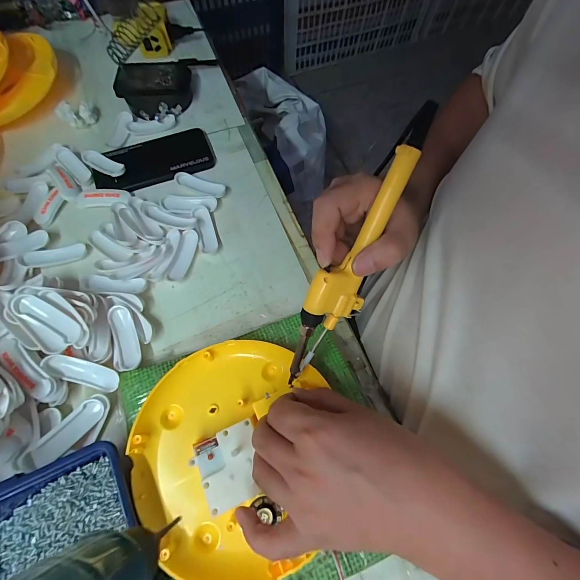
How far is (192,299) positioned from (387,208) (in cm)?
23.8

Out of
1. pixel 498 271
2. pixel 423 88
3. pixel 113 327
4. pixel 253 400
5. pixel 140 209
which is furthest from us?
pixel 423 88

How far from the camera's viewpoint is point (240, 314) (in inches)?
13.99

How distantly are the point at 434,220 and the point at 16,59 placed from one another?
0.67m

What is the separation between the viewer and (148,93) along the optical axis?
1.493 feet

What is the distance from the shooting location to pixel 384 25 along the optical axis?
145.2 centimetres

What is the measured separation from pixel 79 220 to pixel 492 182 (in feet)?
1.47

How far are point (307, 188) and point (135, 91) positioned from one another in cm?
50.9

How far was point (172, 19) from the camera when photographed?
1.726ft

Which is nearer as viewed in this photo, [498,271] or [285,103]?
[498,271]

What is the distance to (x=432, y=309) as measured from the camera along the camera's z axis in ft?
0.86

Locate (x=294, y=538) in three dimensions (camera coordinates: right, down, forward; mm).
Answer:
(3, 156, 194)

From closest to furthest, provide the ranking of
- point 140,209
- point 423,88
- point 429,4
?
1. point 140,209
2. point 429,4
3. point 423,88

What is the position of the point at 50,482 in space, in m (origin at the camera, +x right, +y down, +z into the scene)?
(-0.192, 0.154, 0.247)

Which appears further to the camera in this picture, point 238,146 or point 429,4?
point 429,4

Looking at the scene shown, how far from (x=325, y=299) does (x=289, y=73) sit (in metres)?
1.65

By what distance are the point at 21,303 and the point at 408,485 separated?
36.5 centimetres

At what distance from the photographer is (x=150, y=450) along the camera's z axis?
27.6 centimetres

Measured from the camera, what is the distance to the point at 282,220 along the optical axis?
0.41 m

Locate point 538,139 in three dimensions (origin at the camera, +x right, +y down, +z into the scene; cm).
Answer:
(14.5, -8.8, 18.0)

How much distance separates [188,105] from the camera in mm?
480

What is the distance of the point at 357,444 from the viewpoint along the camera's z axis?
194mm

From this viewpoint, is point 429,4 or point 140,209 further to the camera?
point 429,4
